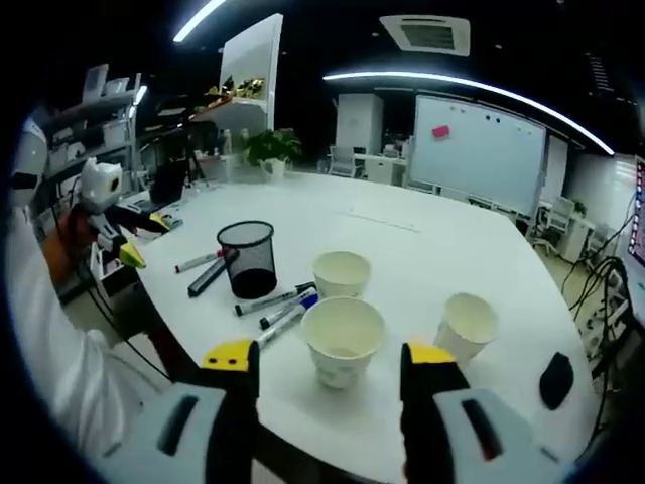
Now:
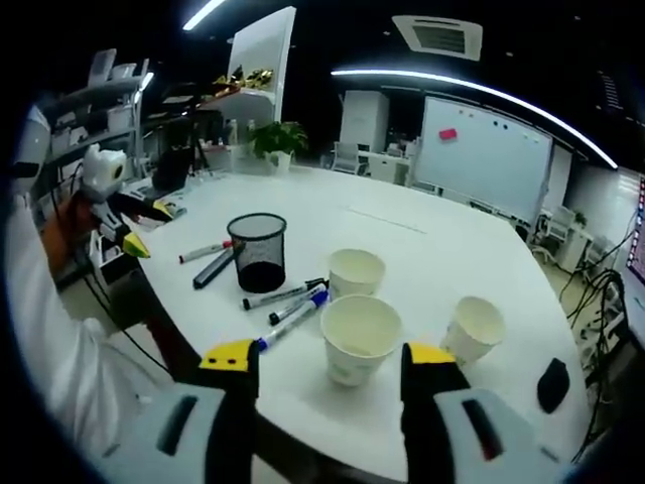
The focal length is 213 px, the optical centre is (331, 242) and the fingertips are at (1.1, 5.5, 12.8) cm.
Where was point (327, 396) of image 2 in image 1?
[317, 400]
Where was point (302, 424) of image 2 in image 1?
[295, 428]
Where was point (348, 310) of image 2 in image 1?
[330, 312]
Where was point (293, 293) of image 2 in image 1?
[283, 298]
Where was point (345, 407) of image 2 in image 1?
[335, 411]
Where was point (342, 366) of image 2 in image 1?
[327, 369]
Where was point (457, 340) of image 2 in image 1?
[447, 339]
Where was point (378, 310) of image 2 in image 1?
[360, 311]
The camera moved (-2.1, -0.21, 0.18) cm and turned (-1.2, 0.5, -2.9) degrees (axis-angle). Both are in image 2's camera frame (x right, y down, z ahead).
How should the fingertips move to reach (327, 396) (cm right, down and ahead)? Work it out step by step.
In image 1: (317, 400)
Lens distortion: too large to triangulate
Estimated depth ≈ 17.6 cm
Right of the camera ≈ -0.4 cm
Down from the camera ≈ 15.9 cm
Offset = (right, down, depth) - fingertips = (-0.4, 15.9, 17.6) - (1.1, 5.5, 12.8) = (-1.5, 10.4, 4.8) cm
Between the fingers? no
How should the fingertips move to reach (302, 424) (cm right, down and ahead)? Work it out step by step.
In image 1: (295, 428)
Lens distortion: too large to triangulate
Estimated depth ≈ 14.5 cm
Right of the camera ≈ -2.7 cm
Down from the camera ≈ 17.3 cm
Offset = (right, down, depth) - fingertips = (-2.7, 17.3, 14.5) - (1.1, 5.5, 12.8) = (-3.8, 11.8, 1.7) cm
Between the fingers? no
